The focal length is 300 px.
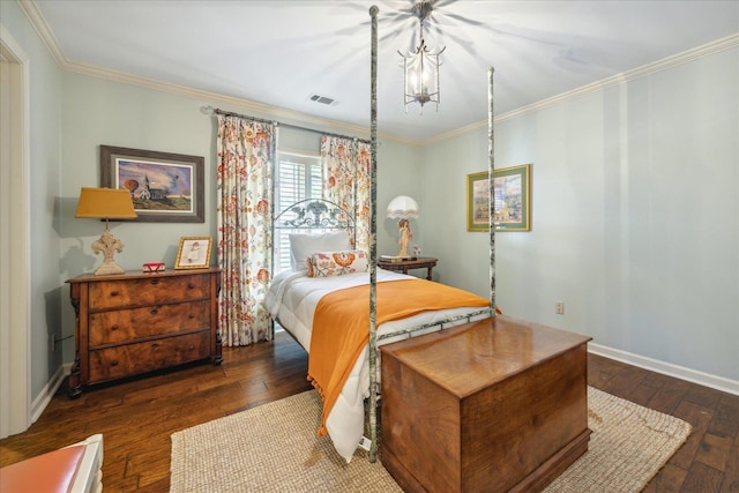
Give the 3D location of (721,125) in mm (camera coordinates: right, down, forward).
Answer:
(2602, -897, 2211)

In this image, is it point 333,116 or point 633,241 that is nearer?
point 633,241

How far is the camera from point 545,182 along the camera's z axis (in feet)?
10.6

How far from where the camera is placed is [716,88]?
7.32 ft

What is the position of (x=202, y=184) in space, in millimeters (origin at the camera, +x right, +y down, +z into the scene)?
(-1683, -629, 3014)

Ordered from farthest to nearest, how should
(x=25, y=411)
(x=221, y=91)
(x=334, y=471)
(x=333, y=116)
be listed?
(x=333, y=116) > (x=221, y=91) > (x=25, y=411) > (x=334, y=471)

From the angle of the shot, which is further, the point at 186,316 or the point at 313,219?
the point at 313,219

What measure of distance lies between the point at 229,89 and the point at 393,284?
2.49 meters

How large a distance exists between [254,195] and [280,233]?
1.69ft

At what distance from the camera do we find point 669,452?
1589 millimetres

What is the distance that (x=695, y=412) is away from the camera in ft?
6.35

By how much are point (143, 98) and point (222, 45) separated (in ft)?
3.62

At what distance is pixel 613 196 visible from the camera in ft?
9.00

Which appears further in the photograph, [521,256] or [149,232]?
[521,256]

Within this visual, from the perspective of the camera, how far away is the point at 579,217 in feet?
9.76

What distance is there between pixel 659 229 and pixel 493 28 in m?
2.12

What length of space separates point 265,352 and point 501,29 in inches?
131

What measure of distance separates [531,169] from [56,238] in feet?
14.7

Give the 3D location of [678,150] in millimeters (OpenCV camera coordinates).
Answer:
(2471, -767, 2391)

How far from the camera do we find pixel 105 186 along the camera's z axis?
2602 mm

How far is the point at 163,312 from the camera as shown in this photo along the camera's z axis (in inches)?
96.1

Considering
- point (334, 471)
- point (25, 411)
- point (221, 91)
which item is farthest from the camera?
point (221, 91)

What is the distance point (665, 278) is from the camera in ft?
8.12
